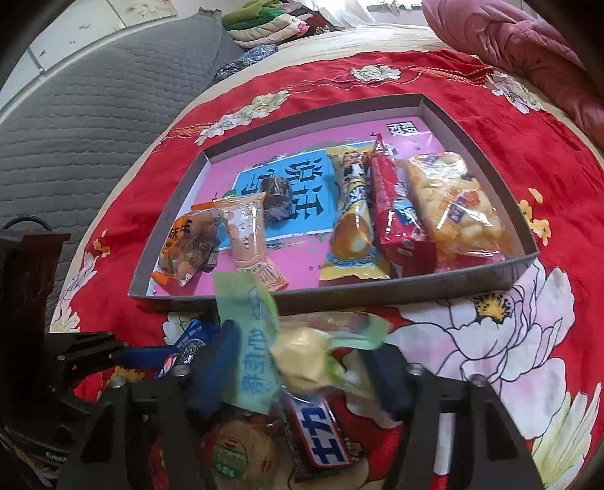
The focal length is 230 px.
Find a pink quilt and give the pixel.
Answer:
(510, 42)

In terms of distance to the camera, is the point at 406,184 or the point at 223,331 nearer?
the point at 223,331

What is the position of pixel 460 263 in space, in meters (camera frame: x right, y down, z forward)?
(0.084, 0.000, 0.100)

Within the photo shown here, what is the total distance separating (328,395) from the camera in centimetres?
10.6

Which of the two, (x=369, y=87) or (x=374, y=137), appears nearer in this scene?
(x=374, y=137)

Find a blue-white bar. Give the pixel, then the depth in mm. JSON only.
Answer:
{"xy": [321, 426], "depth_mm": 92}

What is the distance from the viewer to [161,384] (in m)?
0.064

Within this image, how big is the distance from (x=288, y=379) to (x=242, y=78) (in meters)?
0.925

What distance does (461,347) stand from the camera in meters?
0.095

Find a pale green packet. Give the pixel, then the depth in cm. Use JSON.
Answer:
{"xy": [257, 362], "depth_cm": 9.7}

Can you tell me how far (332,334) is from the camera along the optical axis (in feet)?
0.320

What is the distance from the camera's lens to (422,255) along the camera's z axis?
100 millimetres

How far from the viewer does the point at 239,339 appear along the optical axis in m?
0.099

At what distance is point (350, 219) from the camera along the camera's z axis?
5.10 inches

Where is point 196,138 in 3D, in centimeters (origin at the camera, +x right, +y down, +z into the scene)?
(-20.9, -25.6, 39.0)

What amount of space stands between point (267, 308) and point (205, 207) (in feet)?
0.464

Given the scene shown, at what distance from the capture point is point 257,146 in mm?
272

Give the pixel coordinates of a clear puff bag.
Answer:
[453,204]

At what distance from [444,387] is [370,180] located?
0.122 metres

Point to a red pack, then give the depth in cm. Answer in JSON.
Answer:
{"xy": [393, 211], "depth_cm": 12.0}

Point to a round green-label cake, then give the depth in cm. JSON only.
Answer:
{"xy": [234, 452], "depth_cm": 8.6}

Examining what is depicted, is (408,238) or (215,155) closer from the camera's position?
(408,238)

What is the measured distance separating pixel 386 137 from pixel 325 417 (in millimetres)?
246
